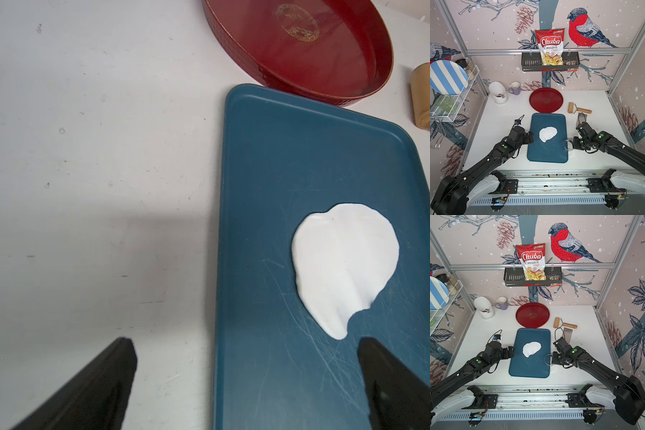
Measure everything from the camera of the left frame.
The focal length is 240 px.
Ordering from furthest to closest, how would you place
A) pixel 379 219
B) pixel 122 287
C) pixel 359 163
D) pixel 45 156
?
1. pixel 359 163
2. pixel 379 219
3. pixel 45 156
4. pixel 122 287

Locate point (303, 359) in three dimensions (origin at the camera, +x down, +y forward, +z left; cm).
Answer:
(11.0, 19.1, -7.3)

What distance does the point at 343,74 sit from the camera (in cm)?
32.3

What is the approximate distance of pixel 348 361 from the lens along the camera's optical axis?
196mm

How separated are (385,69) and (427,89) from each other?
68 millimetres

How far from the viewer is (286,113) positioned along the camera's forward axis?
0.275 metres

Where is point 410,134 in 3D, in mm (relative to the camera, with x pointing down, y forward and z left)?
(-113, 319, -292)

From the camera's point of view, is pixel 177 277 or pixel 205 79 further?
pixel 205 79

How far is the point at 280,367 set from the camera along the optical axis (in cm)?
18.7

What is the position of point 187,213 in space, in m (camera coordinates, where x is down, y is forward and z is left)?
(-0.002, 0.220, 0.023)

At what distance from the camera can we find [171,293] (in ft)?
0.647

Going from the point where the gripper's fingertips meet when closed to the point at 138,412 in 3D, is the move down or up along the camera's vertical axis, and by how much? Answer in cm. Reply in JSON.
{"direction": "down", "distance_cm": 7.4}

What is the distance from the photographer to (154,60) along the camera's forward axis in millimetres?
267

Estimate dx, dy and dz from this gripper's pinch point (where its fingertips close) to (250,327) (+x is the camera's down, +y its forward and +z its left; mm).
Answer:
(36, 98, -16)

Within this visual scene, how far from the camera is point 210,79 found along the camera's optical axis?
0.274m

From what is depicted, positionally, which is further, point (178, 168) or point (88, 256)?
point (178, 168)

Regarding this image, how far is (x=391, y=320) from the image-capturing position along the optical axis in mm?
214

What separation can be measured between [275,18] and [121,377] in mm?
415

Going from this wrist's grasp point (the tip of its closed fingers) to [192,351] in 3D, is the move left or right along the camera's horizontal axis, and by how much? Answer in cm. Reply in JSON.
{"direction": "left", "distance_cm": 2.9}

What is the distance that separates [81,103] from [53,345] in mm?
184

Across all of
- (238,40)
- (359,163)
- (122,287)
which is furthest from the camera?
(238,40)

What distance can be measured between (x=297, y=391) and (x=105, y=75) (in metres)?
0.313

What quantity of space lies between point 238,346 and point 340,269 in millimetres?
117

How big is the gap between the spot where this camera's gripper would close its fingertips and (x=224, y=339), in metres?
0.099

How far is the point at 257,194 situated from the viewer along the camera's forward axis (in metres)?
0.233

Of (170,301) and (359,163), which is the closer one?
(170,301)

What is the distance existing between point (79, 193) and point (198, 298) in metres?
0.123
